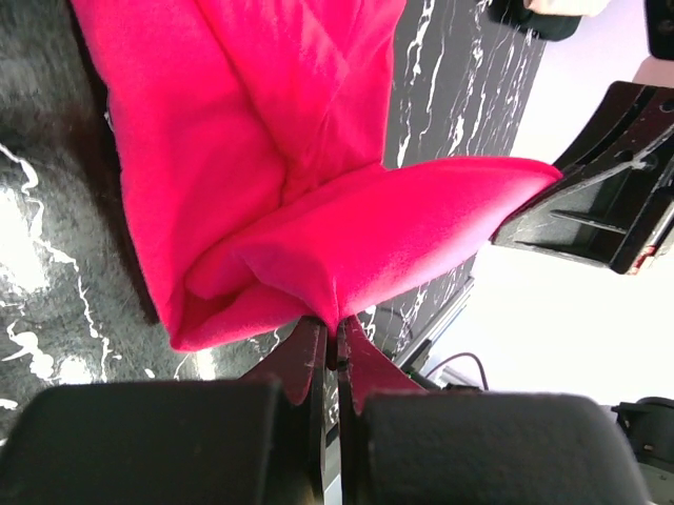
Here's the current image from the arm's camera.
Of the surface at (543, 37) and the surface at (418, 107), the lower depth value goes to the surface at (418, 107).
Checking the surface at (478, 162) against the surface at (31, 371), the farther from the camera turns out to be the surface at (478, 162).
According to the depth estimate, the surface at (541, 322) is 0.830 metres from the camera.
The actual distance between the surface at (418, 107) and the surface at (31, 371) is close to 0.325 metres.
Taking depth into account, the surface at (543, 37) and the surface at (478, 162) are 0.436 metres apart.
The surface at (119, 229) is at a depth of 0.181 metres.
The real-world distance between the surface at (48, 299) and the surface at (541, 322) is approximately 0.858 metres.
